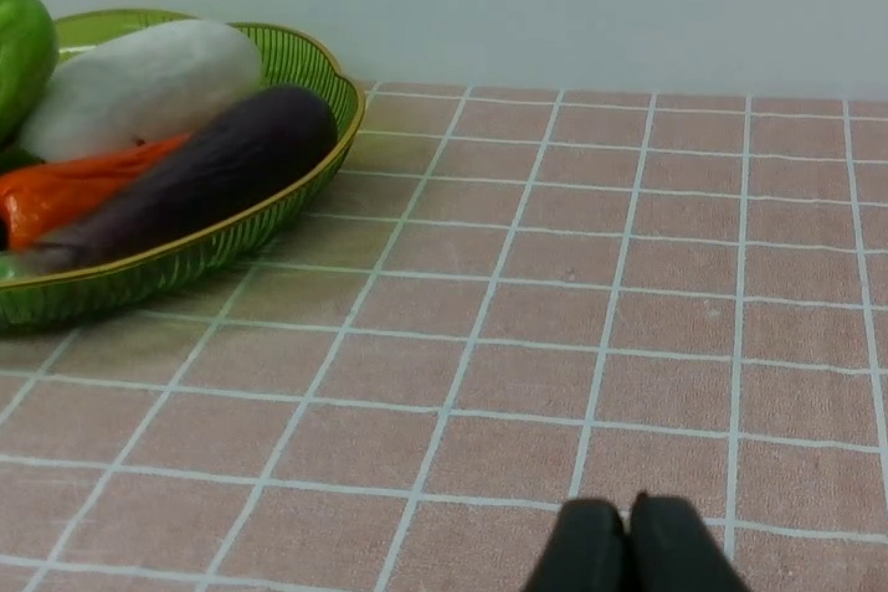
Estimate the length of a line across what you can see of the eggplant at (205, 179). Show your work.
Real span ≈ 12.0 cm
Edge pixels: (57, 272), (326, 104)
Apparent span = √((326 - 57)² + (272 - 104)²) = 317 px
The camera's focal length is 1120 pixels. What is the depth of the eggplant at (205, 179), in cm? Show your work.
Depth = focal length × real span / apparent span = 1120 × 12.0 / 317 = 42.4 cm
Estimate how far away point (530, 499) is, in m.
0.339
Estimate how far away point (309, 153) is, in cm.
44.0
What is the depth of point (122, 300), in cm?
40.9
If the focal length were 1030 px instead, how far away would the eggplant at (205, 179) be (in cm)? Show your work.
Depth = focal length × real span / apparent span = 1030 × 12.0 / 317 = 39.0 cm
